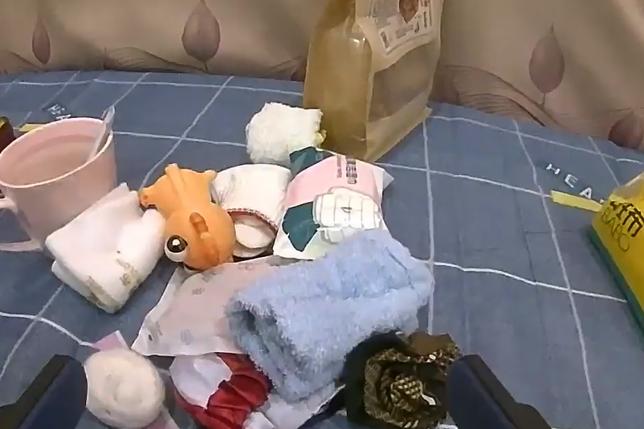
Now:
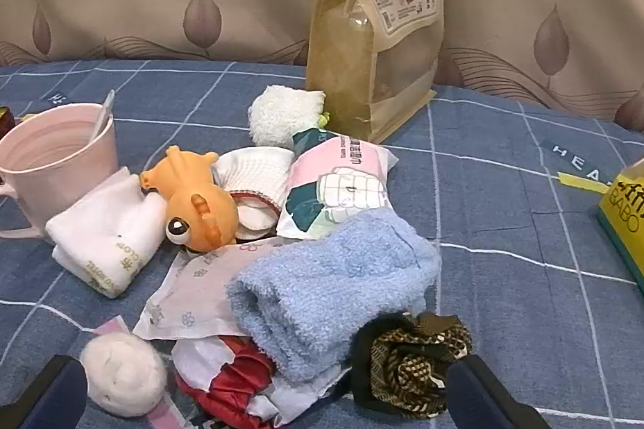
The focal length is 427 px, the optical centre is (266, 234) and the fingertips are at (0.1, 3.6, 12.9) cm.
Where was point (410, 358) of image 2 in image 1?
[403, 376]
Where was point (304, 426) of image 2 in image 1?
out of view
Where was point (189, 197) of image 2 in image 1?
[188, 216]
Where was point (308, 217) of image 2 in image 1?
[304, 237]
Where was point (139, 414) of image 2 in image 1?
[138, 428]
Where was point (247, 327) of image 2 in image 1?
[244, 346]
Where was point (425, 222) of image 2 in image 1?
[418, 242]
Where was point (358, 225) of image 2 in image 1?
[353, 247]
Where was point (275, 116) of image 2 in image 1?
[273, 134]
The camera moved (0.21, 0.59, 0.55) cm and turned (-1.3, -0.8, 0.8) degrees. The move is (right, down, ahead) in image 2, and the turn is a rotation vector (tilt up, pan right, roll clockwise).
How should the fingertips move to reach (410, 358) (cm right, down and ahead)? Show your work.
In image 1: (403, 376)
Lens distortion: too large to triangulate
Estimated depth ≈ 19.6 cm
Right of the camera ≈ 7.1 cm
Down from the camera ≈ 6.1 cm
From the fingertips = (right, down, depth) - fingertips = (7.1, 6.1, 19.6) - (0.1, 3.6, 12.9) = (7.0, 2.5, 6.7) cm
Would closing now pinch that exact spot? no
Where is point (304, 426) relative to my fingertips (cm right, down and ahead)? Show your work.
In image 1: out of view, so can't triangulate
Estimated depth ≈ 20.0 cm
Right of the camera ≈ 1.9 cm
Down from the camera ≈ 9.7 cm
From the fingertips = (right, down, depth) - fingertips = (1.9, 9.7, 20.0) - (0.1, 3.6, 12.9) = (1.8, 6.1, 7.1) cm
Would closing now pinch that exact spot? no
